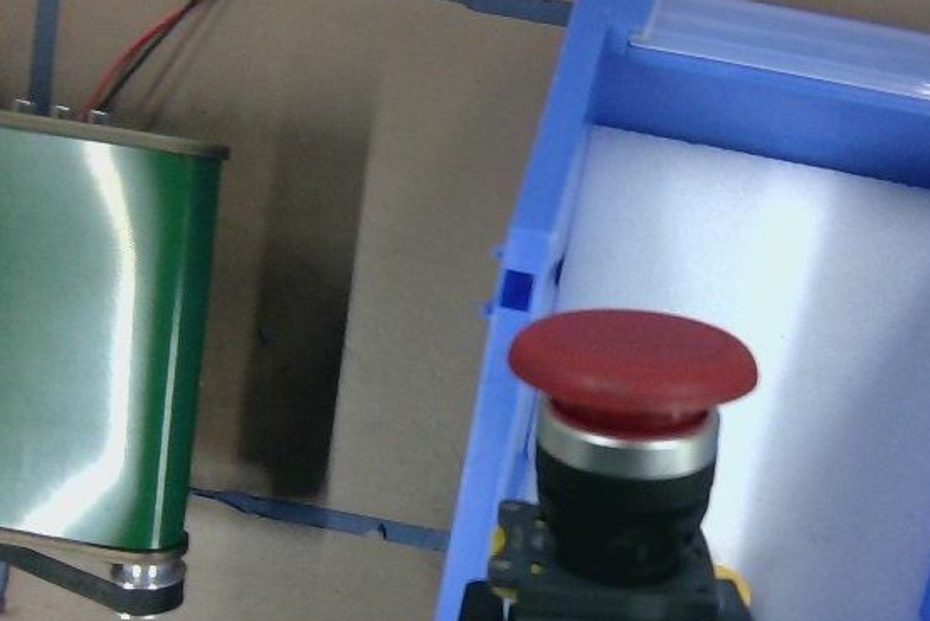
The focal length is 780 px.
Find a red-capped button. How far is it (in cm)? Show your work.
Position in the image: (626, 372)
Endpoints: (517, 373), (755, 373)
Span in pixels = 755 − 517 = 238 px
Actual span ≈ 4.0 cm
Distance from the camera = focal length × actual span / span in pixels = 780 × 4.0 / 238 = 13.1 cm
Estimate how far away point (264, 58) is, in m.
0.336
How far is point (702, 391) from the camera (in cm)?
12.4
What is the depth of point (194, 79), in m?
0.339
